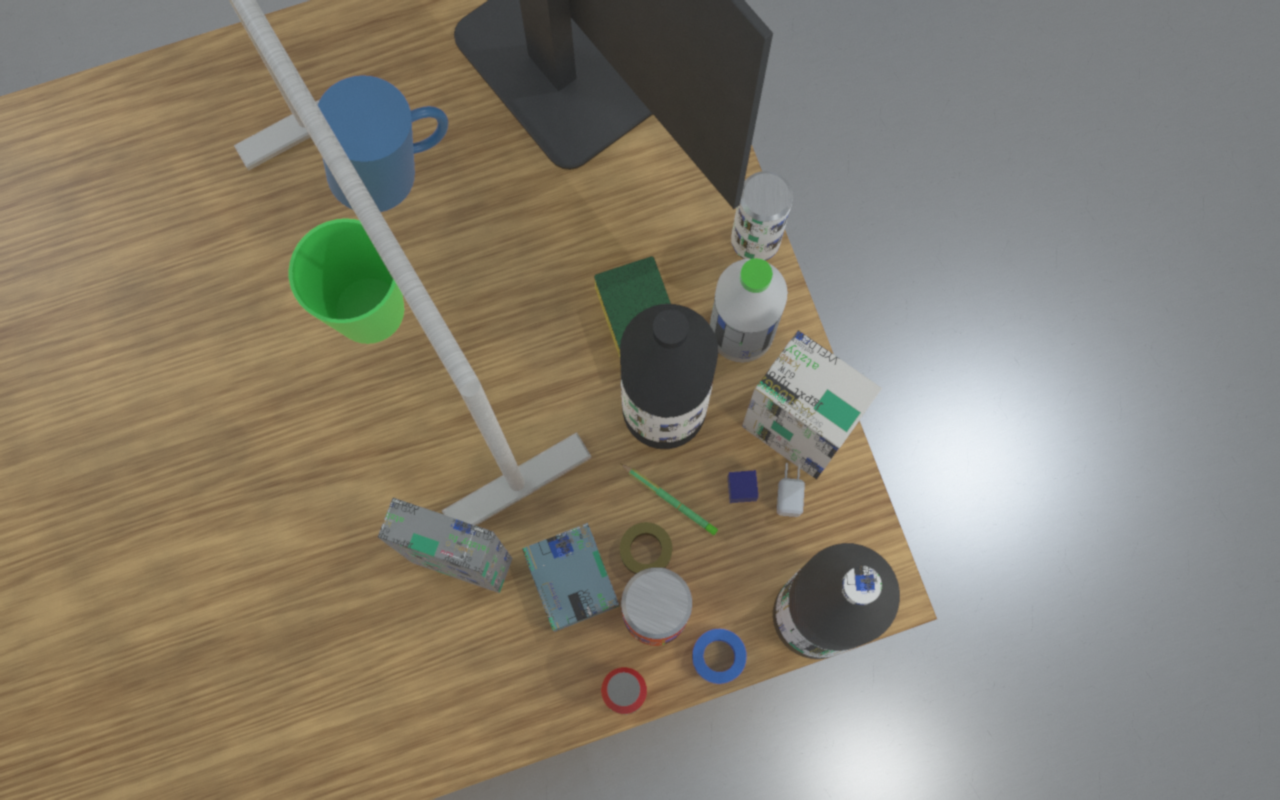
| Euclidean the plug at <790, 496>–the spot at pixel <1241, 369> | 3.9 ft. |
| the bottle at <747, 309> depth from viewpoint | 4.5 ft. |
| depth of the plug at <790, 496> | 4.7 ft. |
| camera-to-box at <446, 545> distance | 4.1 ft. |
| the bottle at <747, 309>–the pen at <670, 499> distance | 0.7 ft. |
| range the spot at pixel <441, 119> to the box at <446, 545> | 1.3 ft. |
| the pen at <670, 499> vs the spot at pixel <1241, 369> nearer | The pen at <670, 499>. |
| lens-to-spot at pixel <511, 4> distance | 5.2 ft. |
